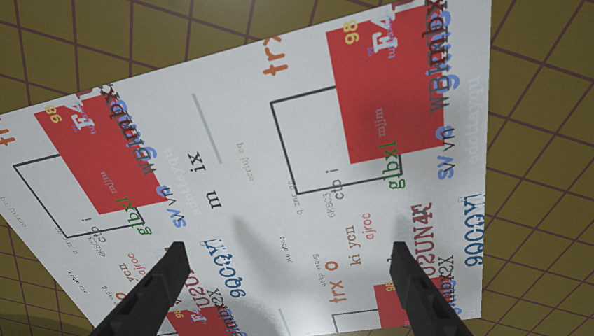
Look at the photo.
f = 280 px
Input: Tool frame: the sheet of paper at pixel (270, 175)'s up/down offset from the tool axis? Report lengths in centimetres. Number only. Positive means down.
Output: -2.0
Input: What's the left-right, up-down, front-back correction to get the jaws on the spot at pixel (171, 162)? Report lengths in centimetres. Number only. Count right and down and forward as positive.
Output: [-6.9, -2.6, 4.5]
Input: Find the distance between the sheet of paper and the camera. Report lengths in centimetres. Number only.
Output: 15.8
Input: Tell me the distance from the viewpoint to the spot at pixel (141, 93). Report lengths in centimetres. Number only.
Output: 14.2
